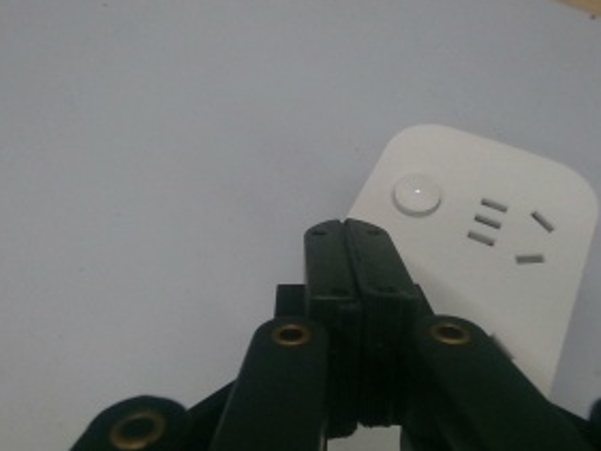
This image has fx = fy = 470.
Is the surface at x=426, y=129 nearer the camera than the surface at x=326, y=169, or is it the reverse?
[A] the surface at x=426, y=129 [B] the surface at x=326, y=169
A
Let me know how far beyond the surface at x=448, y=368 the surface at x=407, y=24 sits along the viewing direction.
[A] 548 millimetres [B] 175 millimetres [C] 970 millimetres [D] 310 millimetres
B
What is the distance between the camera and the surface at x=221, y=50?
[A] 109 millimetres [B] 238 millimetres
B
